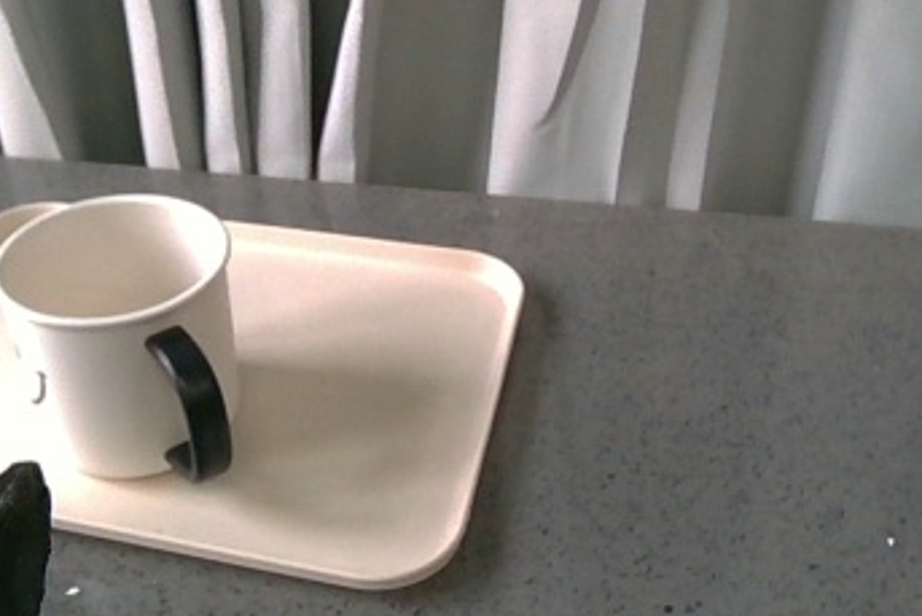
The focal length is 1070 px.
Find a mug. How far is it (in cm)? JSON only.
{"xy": [111, 286], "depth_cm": 46.1}
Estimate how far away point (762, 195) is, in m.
0.634
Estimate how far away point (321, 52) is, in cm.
63.0
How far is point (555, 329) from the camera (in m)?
0.532
